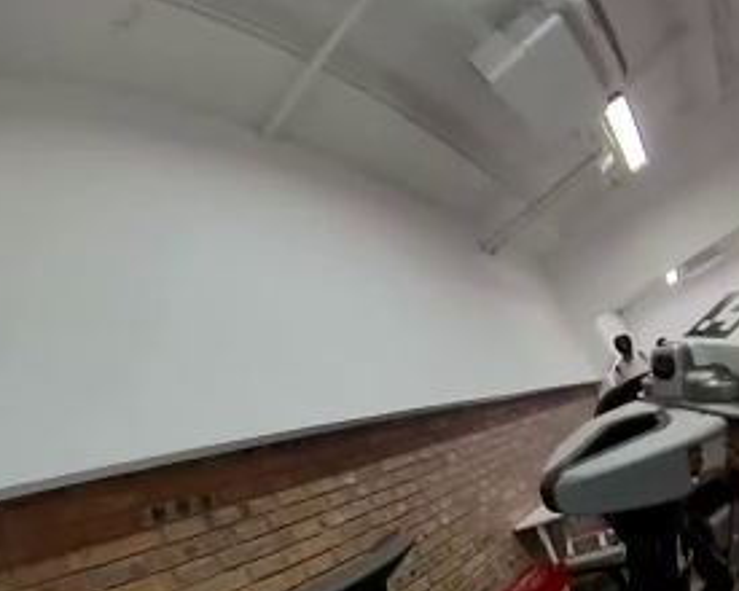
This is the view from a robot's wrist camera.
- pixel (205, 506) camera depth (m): 0.97
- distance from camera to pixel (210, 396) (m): 1.14
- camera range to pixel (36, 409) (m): 0.78
